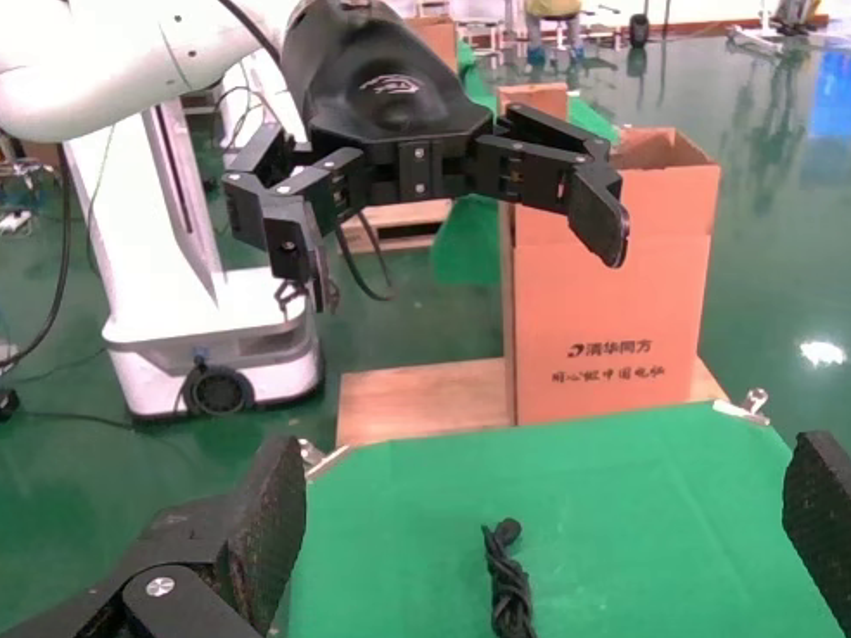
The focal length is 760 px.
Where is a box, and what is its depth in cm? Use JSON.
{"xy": [601, 320], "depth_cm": 148.3}
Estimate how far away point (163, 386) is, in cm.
203.0
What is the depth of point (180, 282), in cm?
198.2
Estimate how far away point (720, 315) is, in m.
2.370
